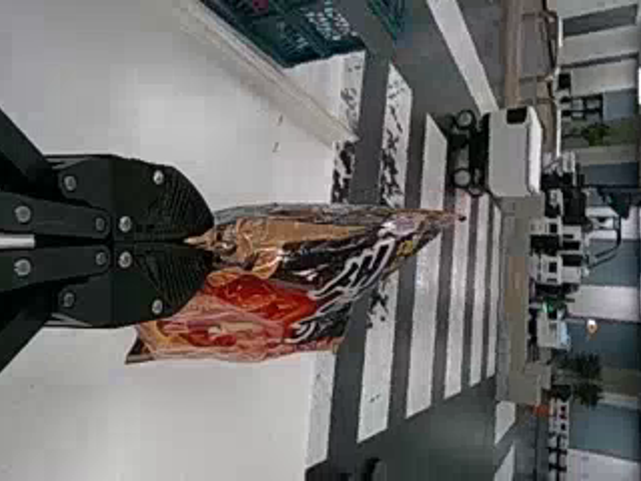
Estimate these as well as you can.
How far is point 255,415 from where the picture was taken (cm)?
51.1 cm

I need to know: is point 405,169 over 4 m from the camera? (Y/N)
N

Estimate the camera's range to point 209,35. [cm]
41.9 cm

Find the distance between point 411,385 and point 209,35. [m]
3.008 m

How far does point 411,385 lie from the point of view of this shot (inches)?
120.4 in

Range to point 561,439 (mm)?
12321 mm

